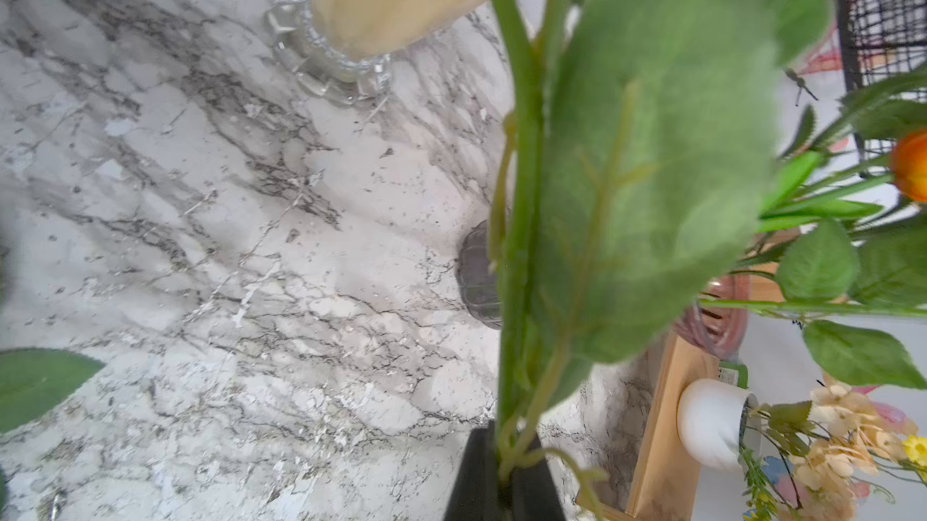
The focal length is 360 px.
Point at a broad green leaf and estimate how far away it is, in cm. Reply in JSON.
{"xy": [865, 358], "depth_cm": 18.4}
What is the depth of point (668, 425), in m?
0.451
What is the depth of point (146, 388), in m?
0.202
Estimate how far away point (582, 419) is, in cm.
45.8
